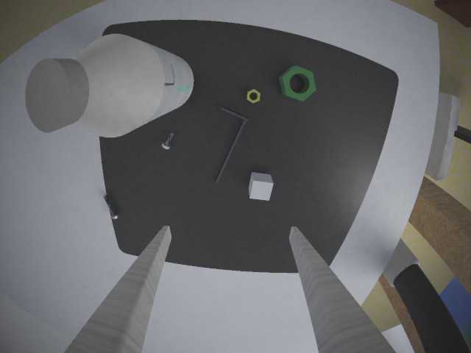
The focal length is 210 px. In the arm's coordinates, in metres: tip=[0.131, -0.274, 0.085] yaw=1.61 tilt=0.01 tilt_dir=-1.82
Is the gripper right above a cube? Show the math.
Cube: at (260, 186)
Spot straight below the gripper: (232, 147)
Offset right in the picture ≈ 0.032 m
Offset up in the picture ≈ -0.037 m
Picture right, in the arm's axes = (cos(yaw), sin(yaw)) = (cos(1.61), sin(1.61)) = (-0.039, 0.999)
Picture up, in the arm's axes = (-sin(yaw), cos(yaw)) = (-0.999, -0.039)
Move = offset right × picture right + offset up × picture up = 0.032 × (-0.039, 0.999) + (-0.037) × (-0.999, -0.039) = (0.036, 0.033) m
New position = tip + move = (0.131, -0.274) + (0.036, 0.033) = (0.167, -0.241) m
Distance to move = √(0.036² + 0.033²) = 0.049 m
Lined up (within 0.02 m)? 0.049 ≥ 0.02, so no
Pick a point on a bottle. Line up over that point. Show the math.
Bottle: at (107, 87)
Spot straight below the gripper: (232, 147)
Offset right in the picture ≈ -0.055 m
Offset up in the picture ≈ 0.071 m
Picture right, in the arm's axes = (cos(yaw), sin(yaw)) = (cos(1.61), sin(1.61)) = (-0.039, 0.999)
Picture up, in the arm's axes = (-sin(yaw), cos(yaw)) = (-0.999, -0.039)
Move = offset right × picture right + offset up × picture up = -0.055 × (-0.039, 0.999) + 0.071 × (-0.999, -0.039) = (-0.069, -0.058) m
New position = tip + move = (0.131, -0.274) + (-0.069, -0.058) = (0.062, -0.332) m
Distance to move = √((-0.069)² + (-0.058)²) = 0.090 m
Lined up already (within 0.02 m)? 0.090 ≥ 0.02, so no
